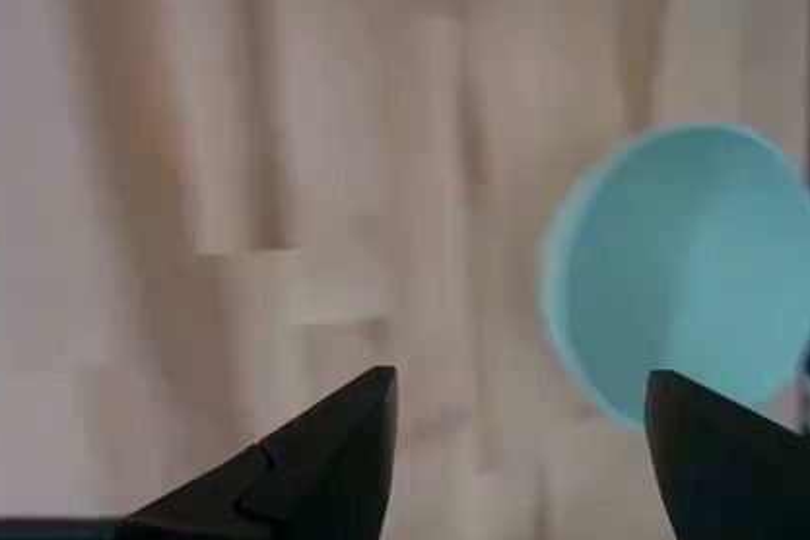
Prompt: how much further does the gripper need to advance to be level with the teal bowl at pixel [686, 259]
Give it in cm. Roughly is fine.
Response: 26

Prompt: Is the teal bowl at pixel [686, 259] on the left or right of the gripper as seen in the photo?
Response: right

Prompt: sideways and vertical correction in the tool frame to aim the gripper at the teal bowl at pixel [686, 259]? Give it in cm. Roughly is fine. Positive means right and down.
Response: (11, 5)

